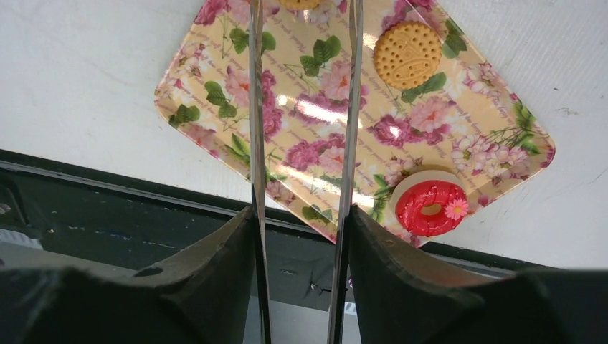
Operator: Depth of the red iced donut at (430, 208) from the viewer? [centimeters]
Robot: around 28.8 cm
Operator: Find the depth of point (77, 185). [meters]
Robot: around 0.365 m
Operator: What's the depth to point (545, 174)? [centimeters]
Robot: around 28.6 cm
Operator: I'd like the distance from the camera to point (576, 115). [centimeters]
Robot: around 25.3 cm
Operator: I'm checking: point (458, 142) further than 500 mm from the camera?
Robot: no
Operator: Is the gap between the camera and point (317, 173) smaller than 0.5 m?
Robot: yes
